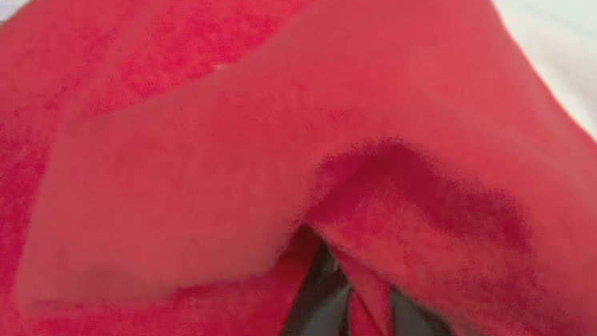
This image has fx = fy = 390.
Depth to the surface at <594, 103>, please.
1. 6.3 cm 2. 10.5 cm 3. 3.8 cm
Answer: 2
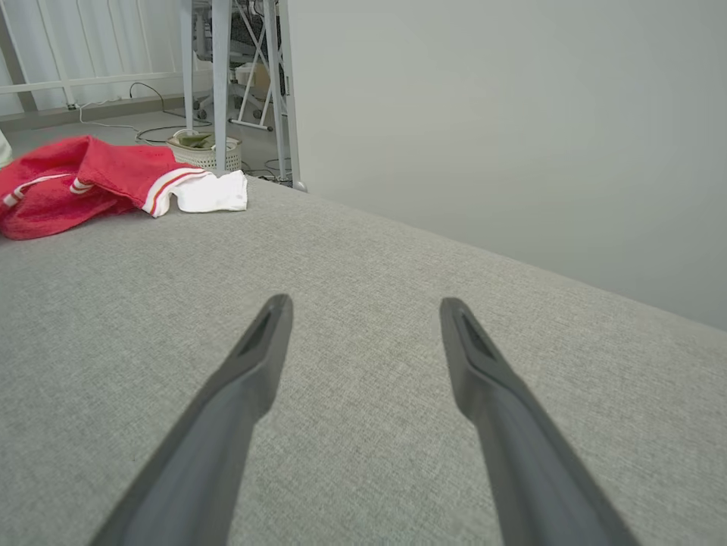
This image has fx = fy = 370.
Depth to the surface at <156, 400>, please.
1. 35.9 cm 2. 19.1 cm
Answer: 2
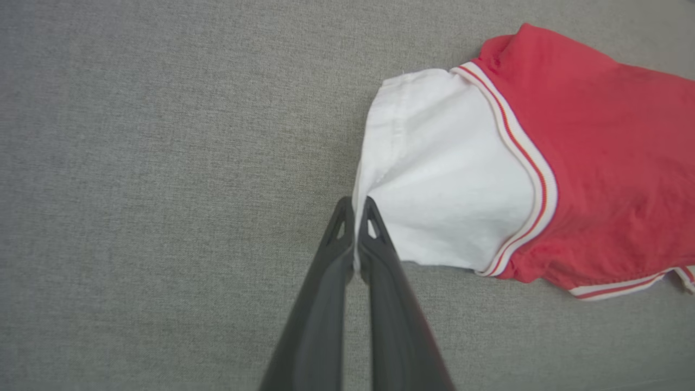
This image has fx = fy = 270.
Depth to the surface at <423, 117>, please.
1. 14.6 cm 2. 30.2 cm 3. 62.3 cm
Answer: 1
